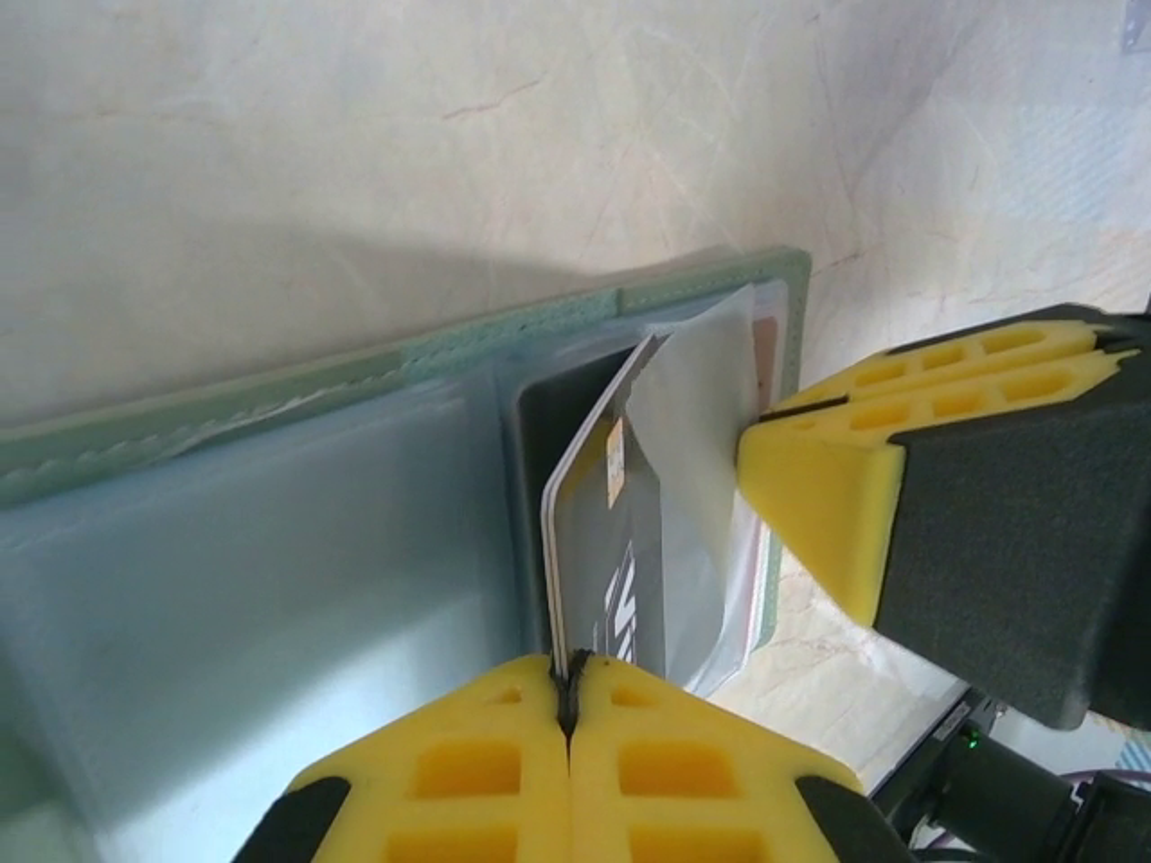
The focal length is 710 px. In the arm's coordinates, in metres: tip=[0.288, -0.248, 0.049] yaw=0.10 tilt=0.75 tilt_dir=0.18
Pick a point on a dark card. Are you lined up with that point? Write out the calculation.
Dark card: pixel (603, 540)
Where the gripper would land if lowered vertically: (442, 601)
Gap right in the image: about 0.018 m
Gap up in the image: about 0.012 m
Image right, in the arm's axes = (cos(yaw), sin(yaw)) = (cos(0.10), sin(0.10)) = (0.995, 0.100)
Image up, in the arm's axes = (-sin(yaw), cos(yaw)) = (-0.100, 0.995)
Move = gap right * image right + gap up * image up = 0.018 * (0.995, 0.100) + 0.012 * (-0.100, 0.995) = (0.017, 0.014) m
Goal = tip + move = (0.288, -0.248) + (0.017, 0.014) = (0.305, -0.234) m
Length of the move = sqrt(0.017^2 + 0.014^2) = 0.022 m
Lined up (within 0.02 m)? 0.022 >= 0.02, so no
